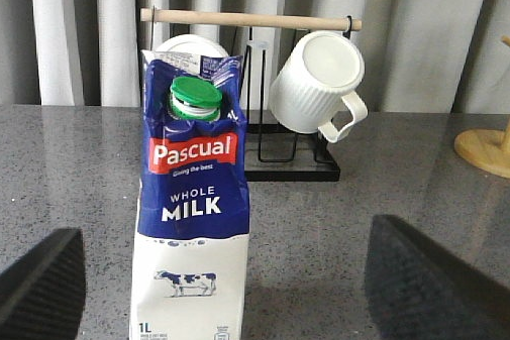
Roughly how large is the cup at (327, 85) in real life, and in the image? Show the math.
True size: about 11.6 cm
Edge pixels: (299, 132), (353, 44)
Apparent size = sqrt((353 - 299)^2 + (132 - 44)^2) = 103 px
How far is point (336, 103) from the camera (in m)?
0.514
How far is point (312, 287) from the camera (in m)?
0.420
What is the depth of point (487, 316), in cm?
7.3
